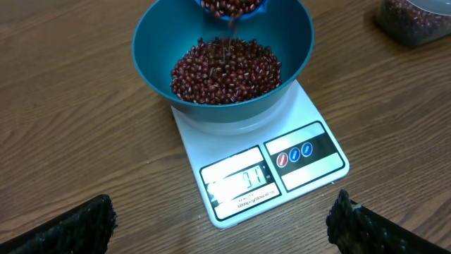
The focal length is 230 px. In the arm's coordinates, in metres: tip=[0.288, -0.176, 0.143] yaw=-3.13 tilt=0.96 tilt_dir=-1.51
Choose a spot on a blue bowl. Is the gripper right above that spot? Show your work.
Blue bowl: at (176, 22)
Spot straight below the gripper: (236, 233)
Offset right in the picture ≈ -0.063 m
Offset up in the picture ≈ 0.214 m
Picture right, in the arm's axes = (cos(yaw), sin(yaw)) = (cos(-3.13), sin(-3.13)) = (-1.000, -0.012)
Picture up, in the arm's axes = (-sin(yaw), cos(yaw)) = (0.012, -1.000)
Move = offset right * picture right + offset up * picture up = -0.063 * (-1.000, -0.012) + 0.214 * (0.012, -1.000) = (0.066, -0.213) m
Goal = tip + move = (0.288, -0.176) + (0.066, -0.213) = (0.354, -0.389) m
Length of the move = sqrt(0.066^2 + (-0.213)^2) = 0.223 m
Lined up (within 0.02 m)? 0.223 >= 0.02, so no
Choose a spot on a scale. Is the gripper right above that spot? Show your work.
Scale: at (265, 158)
Spot straight below the gripper: (236, 233)
Offset right in the picture ≈ 0.032 m
Offset up in the picture ≈ 0.070 m
Picture right, in the arm's axes = (cos(yaw), sin(yaw)) = (cos(-3.13), sin(-3.13)) = (-1.000, -0.012)
Picture up, in the arm's axes = (-sin(yaw), cos(yaw)) = (0.012, -1.000)
Move = offset right * picture right + offset up * picture up = 0.032 * (-1.000, -0.012) + 0.070 * (0.012, -1.000) = (-0.031, -0.070) m
Goal = tip + move = (0.288, -0.176) + (-0.031, -0.070) = (0.257, -0.246) m
Length of the move = sqrt((-0.031)^2 + (-0.070)^2) = 0.077 m
Lined up (within 0.02 m)? 0.077 >= 0.02, so no
